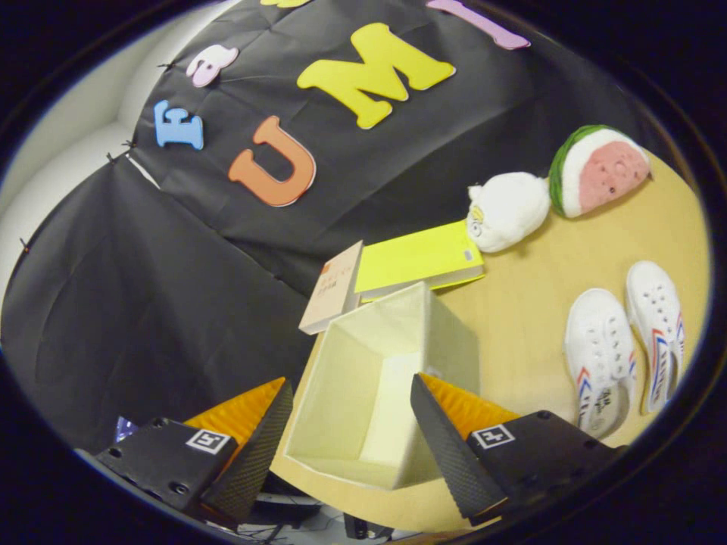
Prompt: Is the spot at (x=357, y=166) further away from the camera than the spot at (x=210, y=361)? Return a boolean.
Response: False

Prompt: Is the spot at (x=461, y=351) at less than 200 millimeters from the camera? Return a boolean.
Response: False

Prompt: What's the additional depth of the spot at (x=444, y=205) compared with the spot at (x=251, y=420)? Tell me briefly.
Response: Around 560 millimeters deeper.

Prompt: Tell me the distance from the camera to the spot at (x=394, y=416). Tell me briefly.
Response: That's 333 millimeters.

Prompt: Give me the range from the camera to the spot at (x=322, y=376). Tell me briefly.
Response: It's about 332 millimeters away.

